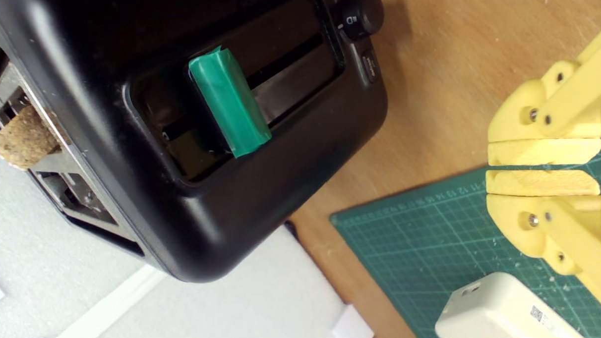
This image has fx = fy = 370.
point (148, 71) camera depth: 204 millimetres
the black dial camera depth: 307 millimetres
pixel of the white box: (503, 312)
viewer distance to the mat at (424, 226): 482 millimetres
